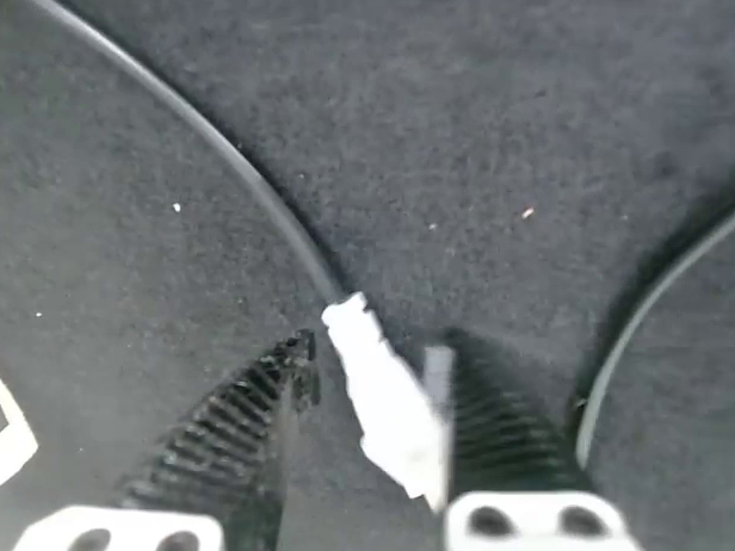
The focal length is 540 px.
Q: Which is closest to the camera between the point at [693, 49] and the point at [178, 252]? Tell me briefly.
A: The closer one is the point at [693, 49].
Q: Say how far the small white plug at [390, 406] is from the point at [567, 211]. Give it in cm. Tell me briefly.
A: Roughly 5.4 centimetres.
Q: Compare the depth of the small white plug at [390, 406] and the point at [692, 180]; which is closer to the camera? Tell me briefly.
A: That's the point at [692, 180].
